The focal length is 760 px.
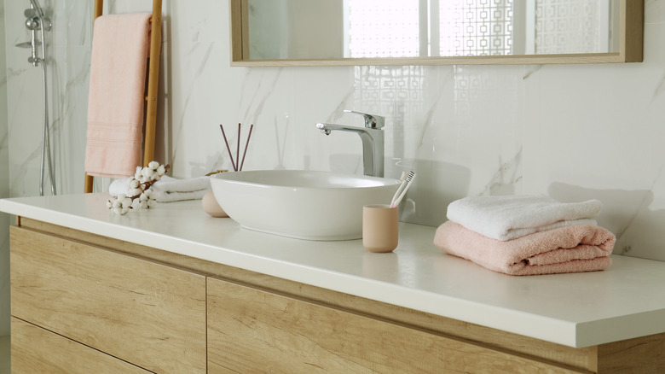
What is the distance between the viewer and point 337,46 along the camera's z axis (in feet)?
6.01

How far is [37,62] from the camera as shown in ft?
9.46

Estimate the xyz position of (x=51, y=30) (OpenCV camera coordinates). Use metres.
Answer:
(-1.05, -0.59, 2.85)

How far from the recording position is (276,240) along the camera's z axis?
1.48 metres

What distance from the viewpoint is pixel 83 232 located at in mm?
1774

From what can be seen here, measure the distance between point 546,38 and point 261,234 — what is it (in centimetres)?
68

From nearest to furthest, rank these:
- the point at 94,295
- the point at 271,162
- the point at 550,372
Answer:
the point at 550,372 → the point at 94,295 → the point at 271,162

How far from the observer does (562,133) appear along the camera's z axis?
4.75 feet

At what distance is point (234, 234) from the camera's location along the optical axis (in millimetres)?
1551

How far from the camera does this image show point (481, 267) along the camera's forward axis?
48.8 inches

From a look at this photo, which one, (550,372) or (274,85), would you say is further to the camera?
(274,85)

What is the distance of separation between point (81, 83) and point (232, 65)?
0.91 metres

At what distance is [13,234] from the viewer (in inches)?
77.5

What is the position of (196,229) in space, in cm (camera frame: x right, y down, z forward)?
(-29, 9, 160)

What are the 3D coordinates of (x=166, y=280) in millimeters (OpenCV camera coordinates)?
(-335, 188, 1537)

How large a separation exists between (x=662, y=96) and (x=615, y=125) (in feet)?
0.32

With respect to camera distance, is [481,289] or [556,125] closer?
[481,289]

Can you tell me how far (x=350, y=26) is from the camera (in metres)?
1.79

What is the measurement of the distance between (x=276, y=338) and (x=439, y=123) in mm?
620

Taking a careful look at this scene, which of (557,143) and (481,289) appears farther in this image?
(557,143)

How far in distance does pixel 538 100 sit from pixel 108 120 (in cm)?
147

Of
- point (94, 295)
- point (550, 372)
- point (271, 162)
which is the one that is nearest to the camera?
point (550, 372)

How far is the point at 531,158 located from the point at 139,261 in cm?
83
